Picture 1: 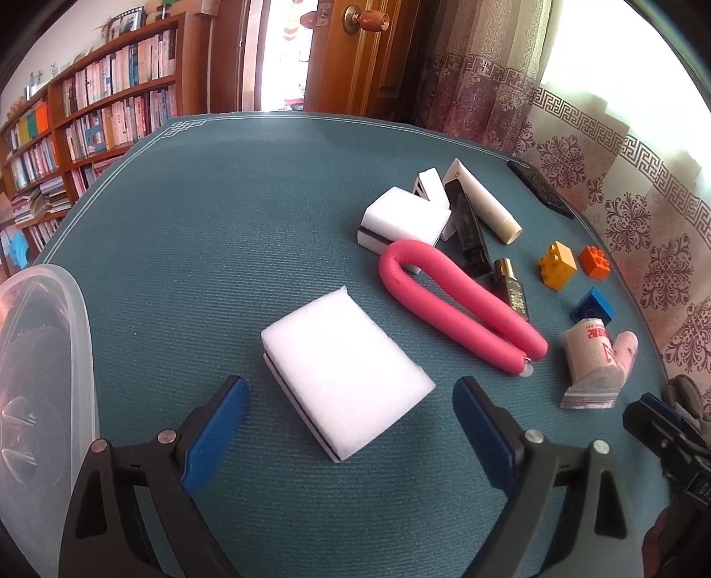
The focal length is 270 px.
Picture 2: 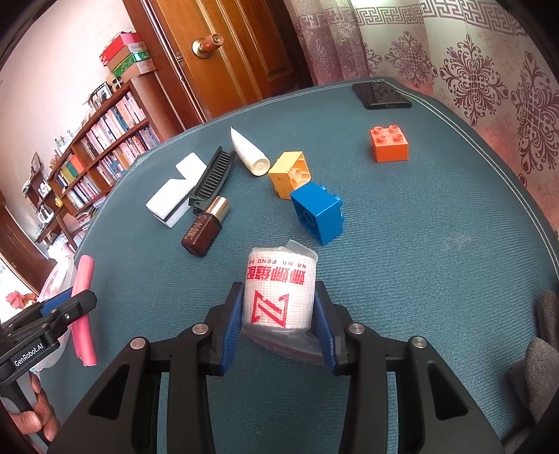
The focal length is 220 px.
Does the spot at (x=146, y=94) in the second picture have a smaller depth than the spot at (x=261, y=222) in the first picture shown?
No.
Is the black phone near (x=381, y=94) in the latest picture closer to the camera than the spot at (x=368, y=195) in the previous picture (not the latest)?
No.
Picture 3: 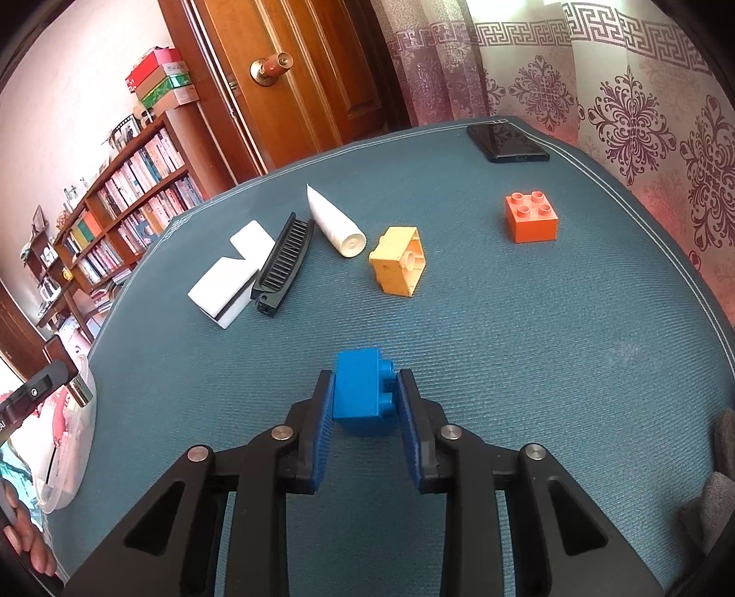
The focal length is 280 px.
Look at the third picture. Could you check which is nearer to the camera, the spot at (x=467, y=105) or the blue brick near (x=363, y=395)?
The blue brick near (x=363, y=395).
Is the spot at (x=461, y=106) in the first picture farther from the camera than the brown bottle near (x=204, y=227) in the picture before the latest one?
Yes.
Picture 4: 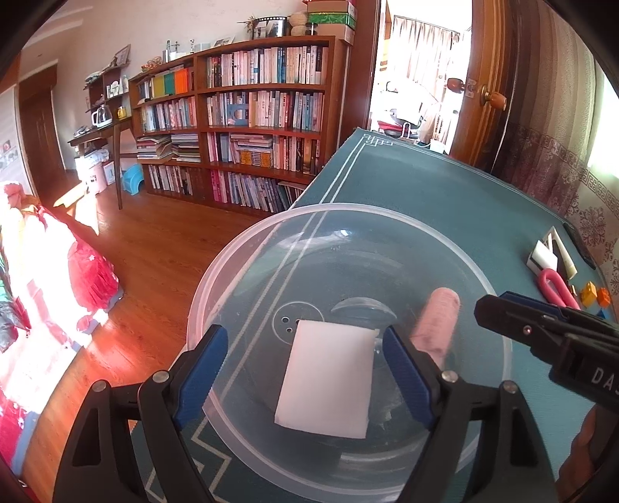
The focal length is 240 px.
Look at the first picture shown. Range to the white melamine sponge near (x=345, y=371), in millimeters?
Roughly 100 millimetres.
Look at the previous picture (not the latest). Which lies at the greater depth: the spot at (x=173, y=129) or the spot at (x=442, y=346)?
The spot at (x=173, y=129).
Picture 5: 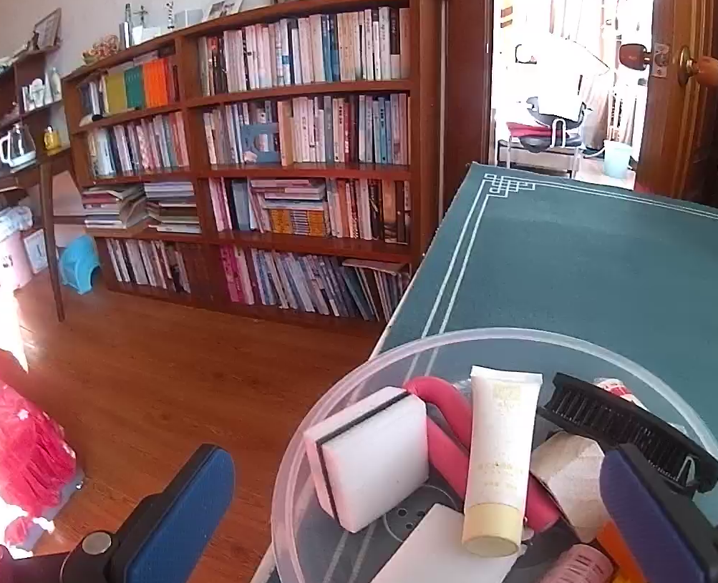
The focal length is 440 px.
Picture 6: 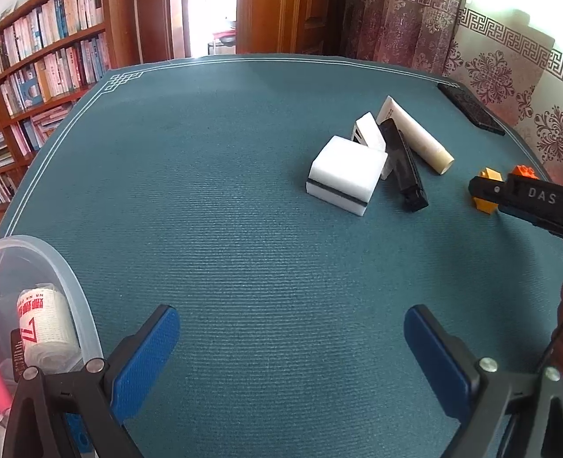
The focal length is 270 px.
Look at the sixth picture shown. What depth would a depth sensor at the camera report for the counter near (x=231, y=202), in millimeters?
Roughly 196 millimetres.
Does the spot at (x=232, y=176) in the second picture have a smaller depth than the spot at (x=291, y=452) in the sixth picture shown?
No.
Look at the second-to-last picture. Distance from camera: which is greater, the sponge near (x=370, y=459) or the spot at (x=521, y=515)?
The sponge near (x=370, y=459).
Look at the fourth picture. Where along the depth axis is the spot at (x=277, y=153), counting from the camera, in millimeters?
Roughly 1172 millimetres.
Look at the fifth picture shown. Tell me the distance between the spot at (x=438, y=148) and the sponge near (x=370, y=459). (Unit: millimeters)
Roughly 1182 millimetres.
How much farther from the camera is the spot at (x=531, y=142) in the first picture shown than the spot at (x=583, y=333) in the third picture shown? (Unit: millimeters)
310 millimetres.
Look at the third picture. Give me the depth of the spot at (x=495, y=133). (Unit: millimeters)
Roughly 304 millimetres.
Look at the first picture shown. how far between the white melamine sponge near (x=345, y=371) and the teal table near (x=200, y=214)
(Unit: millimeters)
Roughly 172 millimetres.
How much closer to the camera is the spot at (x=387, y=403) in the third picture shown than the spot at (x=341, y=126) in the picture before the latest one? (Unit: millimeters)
1099 millimetres.
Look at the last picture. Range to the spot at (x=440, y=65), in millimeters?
Roughly 452 millimetres.
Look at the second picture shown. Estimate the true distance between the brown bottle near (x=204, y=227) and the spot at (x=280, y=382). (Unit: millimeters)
Roughly 130 millimetres.
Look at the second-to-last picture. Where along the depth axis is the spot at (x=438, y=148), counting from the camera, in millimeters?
Roughly 1228 millimetres.
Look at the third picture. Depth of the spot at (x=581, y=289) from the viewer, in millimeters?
Roughly 129 millimetres.
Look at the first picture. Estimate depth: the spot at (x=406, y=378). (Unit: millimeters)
Roughly 102 millimetres.
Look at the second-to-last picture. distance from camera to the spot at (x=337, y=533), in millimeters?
Roughly 190 millimetres.
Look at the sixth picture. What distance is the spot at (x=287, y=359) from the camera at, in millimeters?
Roughly 131 millimetres.
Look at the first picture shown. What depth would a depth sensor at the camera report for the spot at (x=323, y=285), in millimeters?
Roughly 157 millimetres.
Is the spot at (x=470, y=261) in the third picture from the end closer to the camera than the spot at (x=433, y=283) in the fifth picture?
Yes.
